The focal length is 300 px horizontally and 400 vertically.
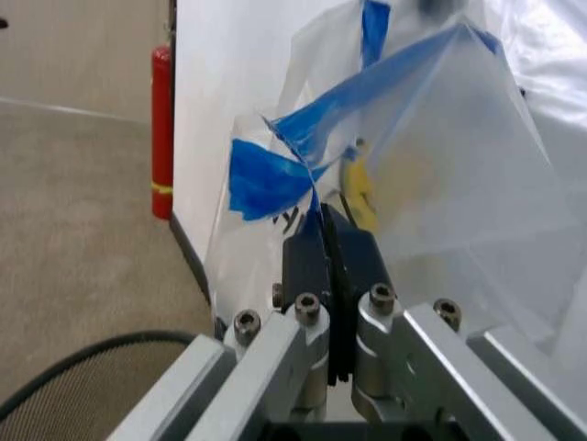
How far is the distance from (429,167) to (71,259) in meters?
0.899

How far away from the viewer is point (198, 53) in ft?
2.378

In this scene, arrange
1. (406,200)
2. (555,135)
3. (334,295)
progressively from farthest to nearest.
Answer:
(406,200), (555,135), (334,295)

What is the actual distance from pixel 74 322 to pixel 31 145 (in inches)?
39.90

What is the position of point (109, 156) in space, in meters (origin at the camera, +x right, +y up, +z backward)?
(-0.846, 0.227, -1.379)

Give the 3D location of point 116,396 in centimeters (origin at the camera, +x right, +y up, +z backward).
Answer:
(-32.3, -24.2, -54.5)

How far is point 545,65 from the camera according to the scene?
0.683 ft

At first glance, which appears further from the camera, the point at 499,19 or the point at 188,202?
the point at 188,202

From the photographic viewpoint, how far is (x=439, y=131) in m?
0.266

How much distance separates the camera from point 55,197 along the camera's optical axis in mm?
1013

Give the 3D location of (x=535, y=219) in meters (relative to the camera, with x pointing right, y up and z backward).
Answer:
(0.183, 0.001, -0.221)

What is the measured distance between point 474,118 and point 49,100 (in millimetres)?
2187

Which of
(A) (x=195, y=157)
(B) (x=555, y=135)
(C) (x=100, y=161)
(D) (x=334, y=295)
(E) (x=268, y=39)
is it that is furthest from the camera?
(C) (x=100, y=161)

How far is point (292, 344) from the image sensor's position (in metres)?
0.074

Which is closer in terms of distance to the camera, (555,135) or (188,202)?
(555,135)

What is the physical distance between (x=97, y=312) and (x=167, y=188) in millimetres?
416

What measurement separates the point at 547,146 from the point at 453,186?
0.067 meters

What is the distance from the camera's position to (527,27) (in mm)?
218

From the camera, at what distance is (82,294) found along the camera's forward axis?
71.3cm

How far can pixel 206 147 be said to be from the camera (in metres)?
0.728

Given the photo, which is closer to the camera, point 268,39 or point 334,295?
point 334,295

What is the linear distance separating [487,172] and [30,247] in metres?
1.033

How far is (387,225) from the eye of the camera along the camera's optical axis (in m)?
0.308
